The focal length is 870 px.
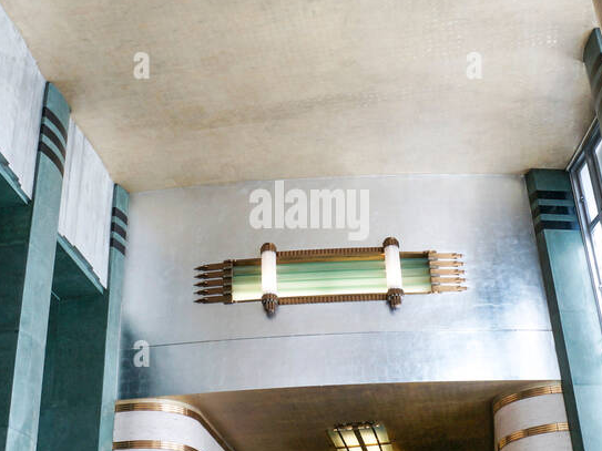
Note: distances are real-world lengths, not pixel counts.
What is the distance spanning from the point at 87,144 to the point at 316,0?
148 inches

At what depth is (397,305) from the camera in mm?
11243

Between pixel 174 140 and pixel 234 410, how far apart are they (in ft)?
11.8

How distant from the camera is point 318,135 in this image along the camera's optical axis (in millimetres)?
11363

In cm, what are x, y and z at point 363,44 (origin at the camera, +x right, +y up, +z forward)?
(70, 203, 993)

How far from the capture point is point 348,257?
11713 millimetres

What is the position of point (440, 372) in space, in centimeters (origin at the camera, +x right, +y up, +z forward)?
(176, -186, 1090)

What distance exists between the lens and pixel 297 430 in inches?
471

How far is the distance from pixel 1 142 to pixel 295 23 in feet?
11.0

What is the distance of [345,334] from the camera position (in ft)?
36.6

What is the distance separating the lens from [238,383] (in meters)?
10.8

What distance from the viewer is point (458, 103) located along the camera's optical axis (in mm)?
10987

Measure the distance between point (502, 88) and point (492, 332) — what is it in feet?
10.2

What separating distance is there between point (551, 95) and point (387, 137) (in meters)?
2.12

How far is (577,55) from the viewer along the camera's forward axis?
33.9 feet

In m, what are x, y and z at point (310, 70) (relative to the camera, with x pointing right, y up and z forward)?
(0.12, 1.80, 10.25)

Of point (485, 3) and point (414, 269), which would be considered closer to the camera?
point (485, 3)

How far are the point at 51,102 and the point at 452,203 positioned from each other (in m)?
5.50

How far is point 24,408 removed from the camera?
856 centimetres

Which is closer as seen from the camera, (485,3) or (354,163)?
(485,3)
